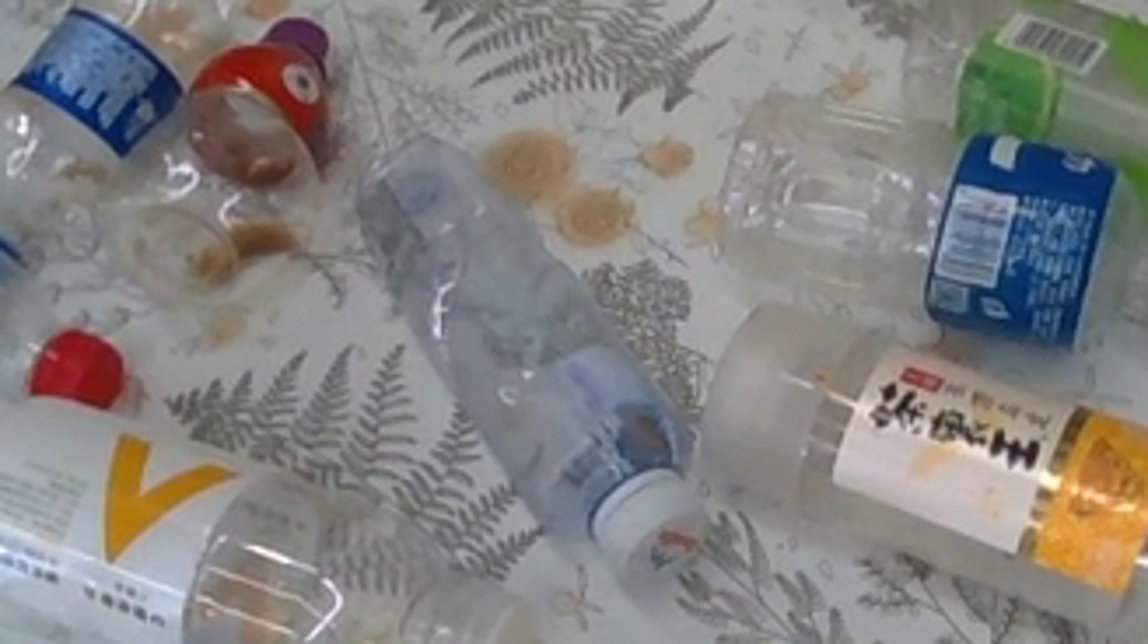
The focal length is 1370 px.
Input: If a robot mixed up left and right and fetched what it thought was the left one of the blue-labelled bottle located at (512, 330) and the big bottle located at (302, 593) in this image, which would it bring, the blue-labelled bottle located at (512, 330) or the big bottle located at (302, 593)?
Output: the blue-labelled bottle
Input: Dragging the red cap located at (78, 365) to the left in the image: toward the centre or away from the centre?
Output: away from the centre
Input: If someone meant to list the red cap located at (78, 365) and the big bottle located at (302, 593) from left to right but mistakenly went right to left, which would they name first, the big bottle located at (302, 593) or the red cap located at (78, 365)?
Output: the big bottle
